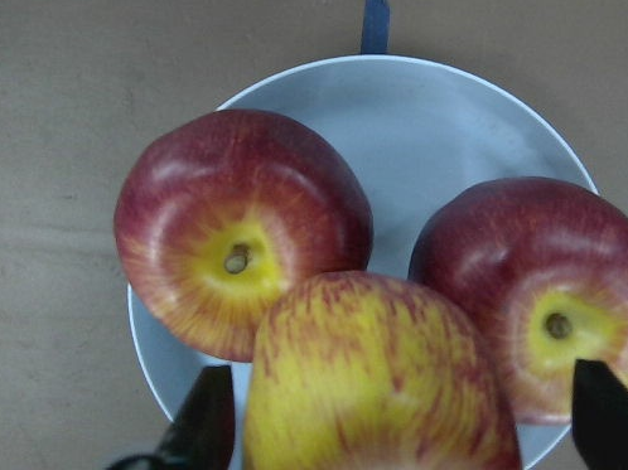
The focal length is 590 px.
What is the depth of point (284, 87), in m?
0.206
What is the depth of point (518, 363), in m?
0.165
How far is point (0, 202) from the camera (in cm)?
23.4
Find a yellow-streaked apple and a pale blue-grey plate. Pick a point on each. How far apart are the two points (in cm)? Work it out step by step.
Yellow-streaked apple: at (380, 381), depth ~ 11.4 cm
Pale blue-grey plate: at (431, 119), depth ~ 21.7 cm
Difference in the image plane ~ 6.4 cm
Depth difference = 21.7 - 11.4 = 10.3 cm
Straight-line distance = sqrt(difference in the image plane**2 + depth difference**2) = sqrt(6.4**2 + 10.3**2) = 12.1 cm
